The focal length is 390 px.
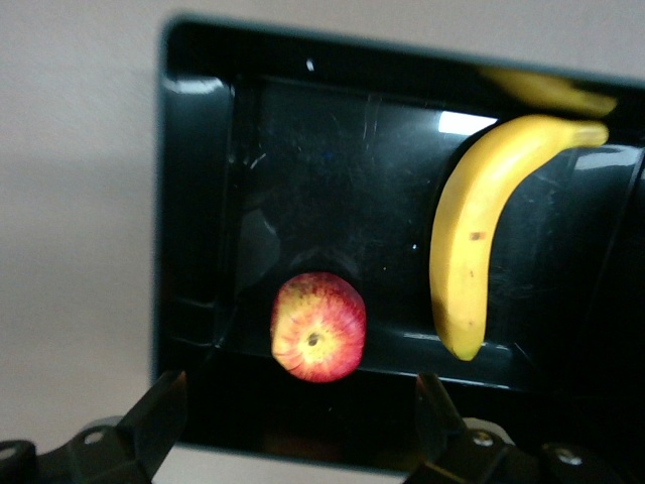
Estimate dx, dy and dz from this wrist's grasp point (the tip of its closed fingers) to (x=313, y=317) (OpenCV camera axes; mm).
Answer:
(3, -17, 85)

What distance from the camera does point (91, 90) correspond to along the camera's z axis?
0.28 meters

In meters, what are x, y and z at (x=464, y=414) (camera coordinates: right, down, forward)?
(0.106, 0.129, 0.297)

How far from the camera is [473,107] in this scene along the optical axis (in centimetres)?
27.3

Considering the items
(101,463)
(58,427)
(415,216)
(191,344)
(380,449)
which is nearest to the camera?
(101,463)

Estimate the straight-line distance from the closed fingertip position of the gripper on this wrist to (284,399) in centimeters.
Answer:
13.2

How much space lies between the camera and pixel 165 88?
189 millimetres

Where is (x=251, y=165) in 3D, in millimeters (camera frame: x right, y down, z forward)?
(-55, -60, 290)

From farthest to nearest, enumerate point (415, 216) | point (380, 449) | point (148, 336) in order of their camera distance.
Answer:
point (148, 336), point (415, 216), point (380, 449)

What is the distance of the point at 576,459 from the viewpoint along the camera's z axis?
0.309 ft

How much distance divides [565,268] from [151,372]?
0.999ft

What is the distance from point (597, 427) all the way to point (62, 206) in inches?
17.30

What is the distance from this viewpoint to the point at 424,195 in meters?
0.29

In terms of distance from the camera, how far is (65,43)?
274 millimetres

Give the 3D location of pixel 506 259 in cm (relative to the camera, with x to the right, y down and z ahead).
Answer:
(14.0, 1.0, 30.2)

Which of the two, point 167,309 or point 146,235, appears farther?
point 146,235

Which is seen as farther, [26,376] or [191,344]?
[26,376]

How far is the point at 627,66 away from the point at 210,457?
461mm

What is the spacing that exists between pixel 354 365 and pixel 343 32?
229mm

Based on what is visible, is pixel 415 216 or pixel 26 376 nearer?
pixel 415 216

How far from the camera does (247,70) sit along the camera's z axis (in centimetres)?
26.2

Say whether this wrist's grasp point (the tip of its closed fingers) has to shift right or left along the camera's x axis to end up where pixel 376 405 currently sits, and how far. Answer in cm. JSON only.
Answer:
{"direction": "right", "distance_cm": 4.8}

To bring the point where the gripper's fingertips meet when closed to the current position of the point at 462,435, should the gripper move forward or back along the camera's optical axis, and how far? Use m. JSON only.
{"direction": "back", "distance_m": 0.056}

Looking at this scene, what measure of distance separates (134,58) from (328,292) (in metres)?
0.21

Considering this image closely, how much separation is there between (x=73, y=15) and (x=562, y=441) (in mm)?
463

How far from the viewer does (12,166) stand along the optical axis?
0.975 ft

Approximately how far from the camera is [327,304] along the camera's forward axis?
0.825 feet
